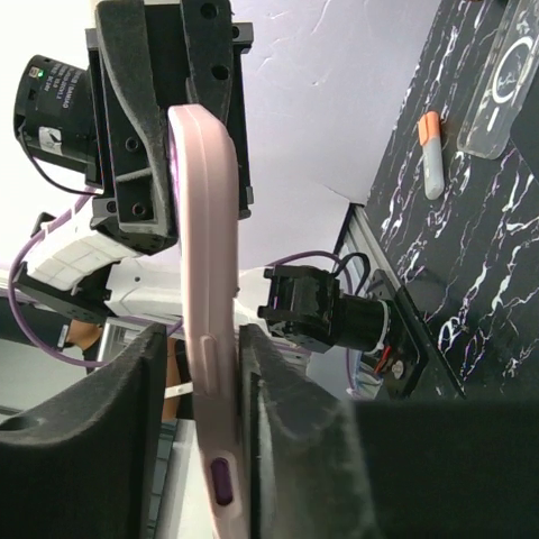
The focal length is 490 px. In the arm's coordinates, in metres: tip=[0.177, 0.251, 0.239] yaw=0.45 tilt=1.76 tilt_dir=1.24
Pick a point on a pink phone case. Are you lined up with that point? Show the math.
Pink phone case: at (203, 167)
Spot straight below the gripper: right of the picture
Gap right in the picture: about 0.043 m (measured in the arm's xy plane; from this camera angle, the point appears left of the landing spot)
Gap up in the picture: about -0.037 m
Picture right, in the arm's axes = (cos(yaw), sin(yaw)) = (cos(0.45), sin(0.45)) = (0.900, 0.435)
Picture up, in the arm's axes = (-sin(yaw), cos(yaw)) = (-0.435, 0.900)
Move = gap right * picture right + gap up * picture up = 0.043 * (0.900, 0.435) + (-0.037) * (-0.435, 0.900) = (0.055, -0.015) m
New position = tip + move = (0.177, 0.251) + (0.055, -0.015) = (0.232, 0.236) m
Length of the move = sqrt(0.055^2 + (-0.015)^2) = 0.057 m
Lined up (within 0.02 m)? 0.057 >= 0.02, so no
